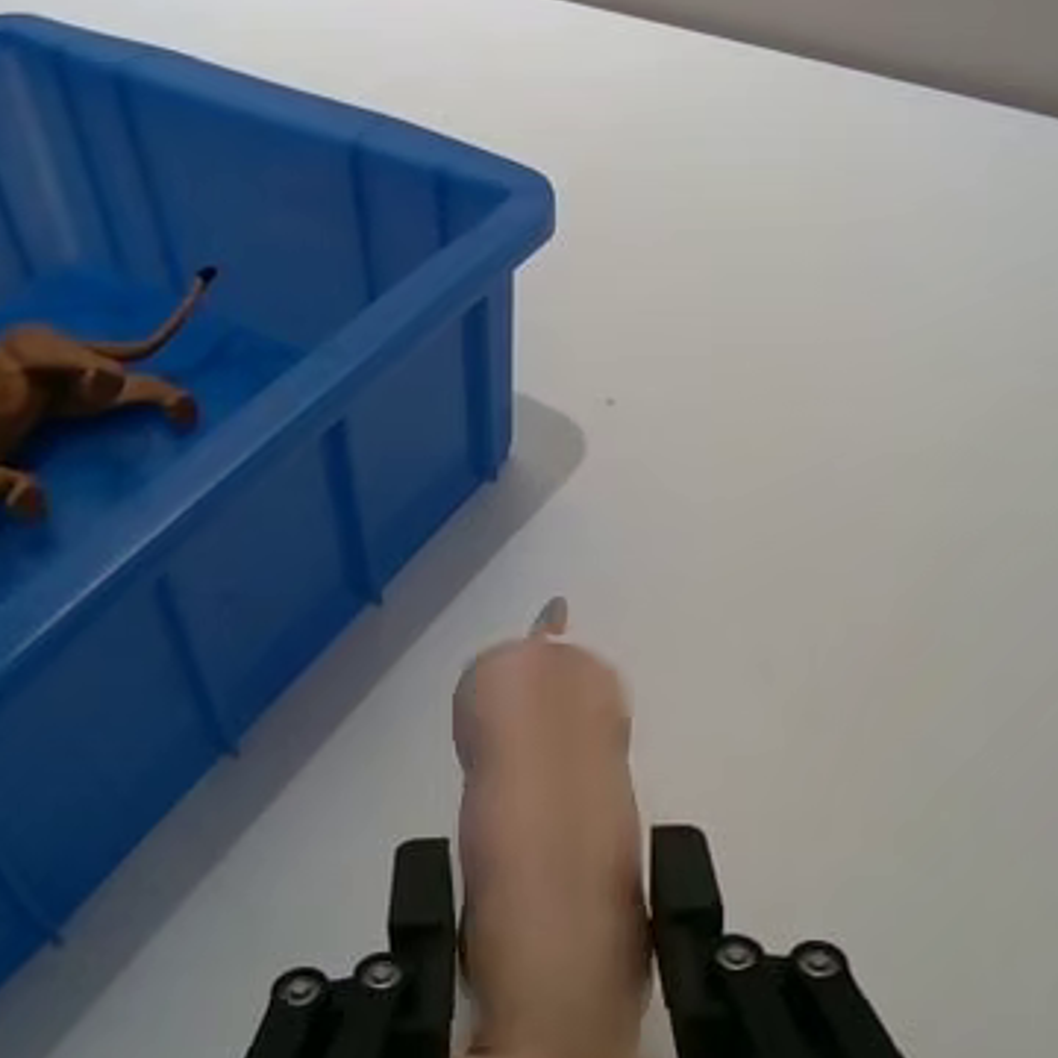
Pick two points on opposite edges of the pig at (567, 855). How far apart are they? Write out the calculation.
Physical size ≈ 2.7 cm
Opposite edges: (458, 862), (643, 851)
Apparent size = √((643 − 458)² + (862 − 851)²) = 185 px
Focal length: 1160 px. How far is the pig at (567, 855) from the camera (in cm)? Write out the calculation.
Distance = focal length × physical size / apparent size = 1160 × 2.7 / 185 = 16.9 cm
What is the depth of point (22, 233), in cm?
32.7
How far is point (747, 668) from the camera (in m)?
0.249
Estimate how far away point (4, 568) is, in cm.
26.7
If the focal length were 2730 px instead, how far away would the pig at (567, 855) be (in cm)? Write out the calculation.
Distance = focal length × physical size / apparent size = 2730 × 2.7 / 185 = 39.8 cm
